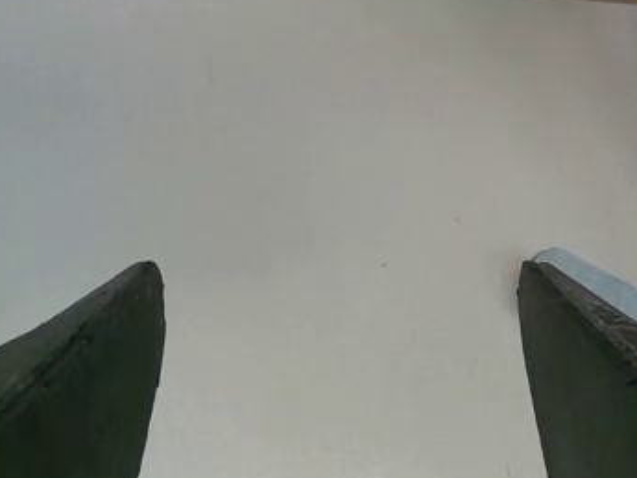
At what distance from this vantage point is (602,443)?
0.100m

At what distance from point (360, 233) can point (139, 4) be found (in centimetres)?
10.4

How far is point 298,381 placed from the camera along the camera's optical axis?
259 mm

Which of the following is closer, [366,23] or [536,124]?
[366,23]

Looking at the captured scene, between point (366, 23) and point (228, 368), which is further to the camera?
point (366, 23)

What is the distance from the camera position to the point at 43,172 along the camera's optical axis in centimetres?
22.6

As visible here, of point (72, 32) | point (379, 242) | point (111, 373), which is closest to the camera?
point (111, 373)

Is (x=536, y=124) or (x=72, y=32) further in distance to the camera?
(x=536, y=124)

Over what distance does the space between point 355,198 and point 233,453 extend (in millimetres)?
92

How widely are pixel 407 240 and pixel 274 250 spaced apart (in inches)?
2.07

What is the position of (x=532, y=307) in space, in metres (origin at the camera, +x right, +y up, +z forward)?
(0.037, -0.012, 0.136)

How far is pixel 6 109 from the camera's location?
8.76 inches

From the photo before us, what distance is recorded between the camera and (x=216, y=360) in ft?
0.808

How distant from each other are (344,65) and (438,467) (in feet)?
0.476

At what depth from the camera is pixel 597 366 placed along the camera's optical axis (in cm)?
10.1

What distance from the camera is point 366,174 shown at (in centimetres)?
27.8

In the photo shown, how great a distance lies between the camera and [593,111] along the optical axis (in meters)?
0.338

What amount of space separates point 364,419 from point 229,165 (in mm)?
96

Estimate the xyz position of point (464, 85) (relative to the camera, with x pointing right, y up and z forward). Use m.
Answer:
(0.057, 0.059, 0.304)

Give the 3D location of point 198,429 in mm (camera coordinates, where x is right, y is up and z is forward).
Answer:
(-35, -56, 242)

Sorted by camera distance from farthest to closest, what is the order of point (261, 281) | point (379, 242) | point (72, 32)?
point (379, 242) → point (261, 281) → point (72, 32)

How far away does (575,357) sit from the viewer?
11.1 cm

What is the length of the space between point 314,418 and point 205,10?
0.136m
